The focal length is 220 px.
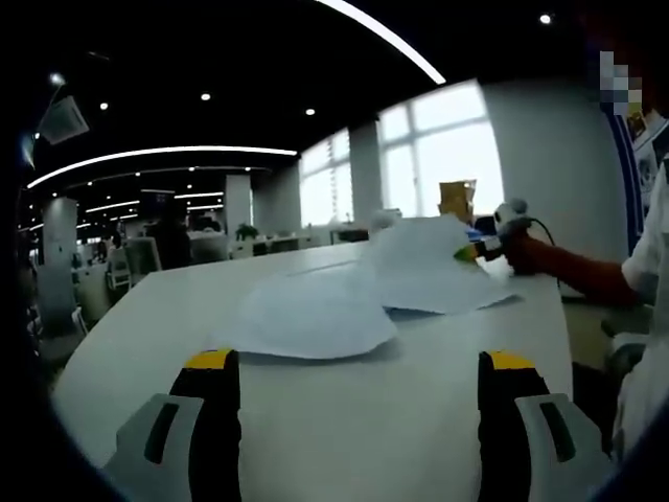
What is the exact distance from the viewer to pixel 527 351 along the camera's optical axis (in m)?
0.134

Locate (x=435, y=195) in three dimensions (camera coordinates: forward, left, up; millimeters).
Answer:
(2661, -1050, 727)

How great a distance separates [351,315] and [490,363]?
19.9 cm

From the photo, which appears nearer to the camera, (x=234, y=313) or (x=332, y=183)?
(x=234, y=313)

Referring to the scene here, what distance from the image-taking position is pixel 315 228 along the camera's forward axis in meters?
4.453

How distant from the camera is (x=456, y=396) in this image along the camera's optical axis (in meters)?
0.112

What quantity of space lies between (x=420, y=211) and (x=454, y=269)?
2622 millimetres

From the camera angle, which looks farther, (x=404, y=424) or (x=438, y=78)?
(x=438, y=78)

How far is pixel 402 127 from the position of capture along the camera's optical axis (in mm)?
2800

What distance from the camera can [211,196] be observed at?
5753 millimetres

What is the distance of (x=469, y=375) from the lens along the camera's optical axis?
0.425 ft

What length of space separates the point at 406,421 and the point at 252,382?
0.385 feet

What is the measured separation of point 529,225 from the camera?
1.141 ft

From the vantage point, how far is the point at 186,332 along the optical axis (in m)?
0.207

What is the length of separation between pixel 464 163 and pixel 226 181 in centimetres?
553.1

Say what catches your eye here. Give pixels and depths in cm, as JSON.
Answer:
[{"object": "table", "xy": [367, 429], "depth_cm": 9.6}, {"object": "brown box", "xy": [456, 199], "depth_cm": 162.5}]

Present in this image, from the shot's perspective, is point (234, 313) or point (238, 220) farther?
point (238, 220)

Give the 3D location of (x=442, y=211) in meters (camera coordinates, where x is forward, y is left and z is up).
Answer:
(1.707, -0.732, 0.326)
